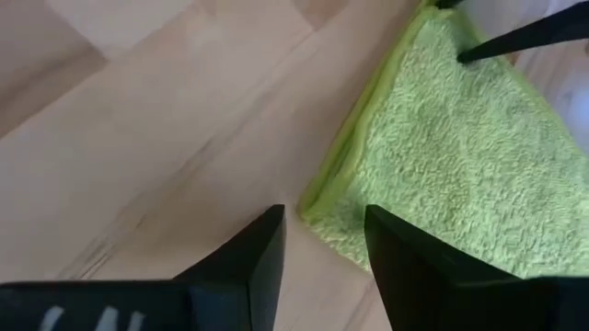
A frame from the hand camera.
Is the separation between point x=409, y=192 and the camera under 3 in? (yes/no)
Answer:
No
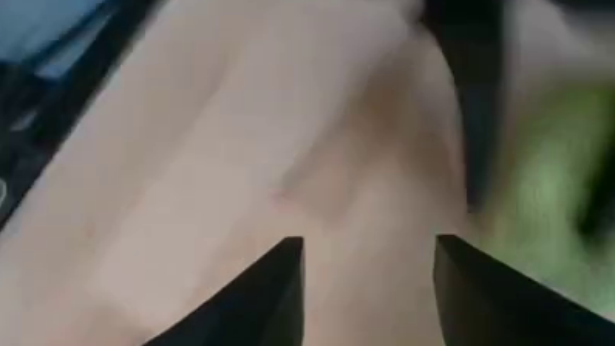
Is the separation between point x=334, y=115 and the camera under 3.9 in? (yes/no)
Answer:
No
